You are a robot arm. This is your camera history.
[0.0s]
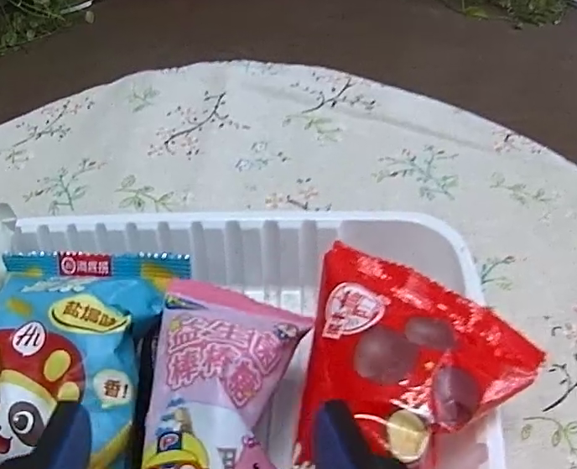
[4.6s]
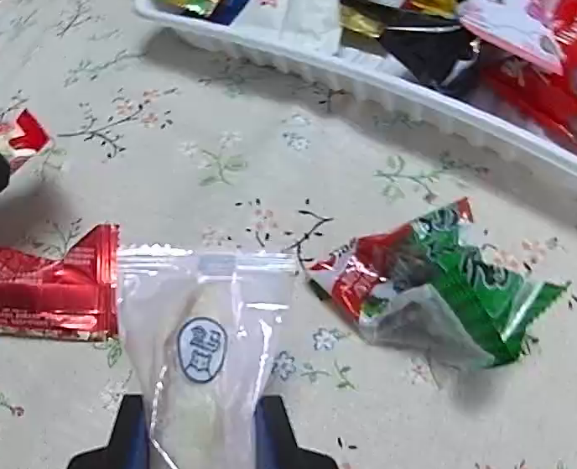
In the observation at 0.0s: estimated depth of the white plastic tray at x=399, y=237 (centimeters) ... 19.7
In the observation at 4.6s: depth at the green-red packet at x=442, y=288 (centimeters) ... 14.7
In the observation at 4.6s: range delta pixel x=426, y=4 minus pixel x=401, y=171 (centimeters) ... 3.3
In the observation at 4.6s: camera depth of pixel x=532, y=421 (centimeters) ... 14.3
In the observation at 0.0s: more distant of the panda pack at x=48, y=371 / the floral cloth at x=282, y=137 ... floral cloth
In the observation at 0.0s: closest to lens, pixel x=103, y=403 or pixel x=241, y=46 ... pixel x=103, y=403
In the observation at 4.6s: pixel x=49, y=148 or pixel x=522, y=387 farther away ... pixel x=49, y=148
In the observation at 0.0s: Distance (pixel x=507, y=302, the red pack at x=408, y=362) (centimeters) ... 9.1
